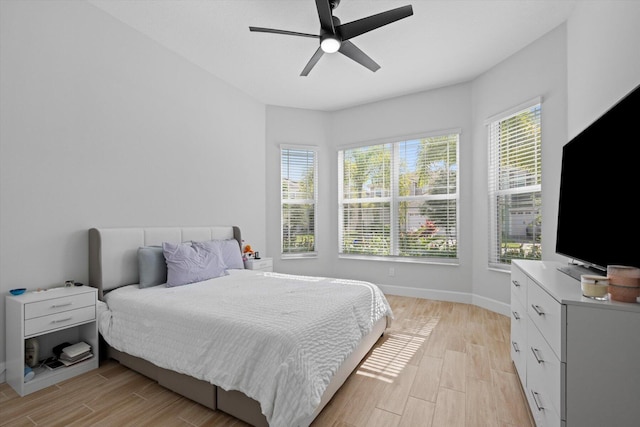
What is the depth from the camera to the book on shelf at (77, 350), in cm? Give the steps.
Edges: (60, 356), (90, 346)
True span parallel to the image plane ≈ 24.5 cm
Apparent span = √((90 - 60)² + (356 - 346)²) = 32 px
Focal length ≈ 290 px
Depth = focal length × true span / apparent span = 290 × 24.5 / 32 = 222.0 cm
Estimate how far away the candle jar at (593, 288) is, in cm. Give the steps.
Edges: (580, 287), (608, 287)
True span parallel to the image plane ≈ 11.4 cm
Apparent span = 608 - 580 = 28 px
Depth = focal length × true span / apparent span = 290 × 11.4 / 28 = 118.1 cm
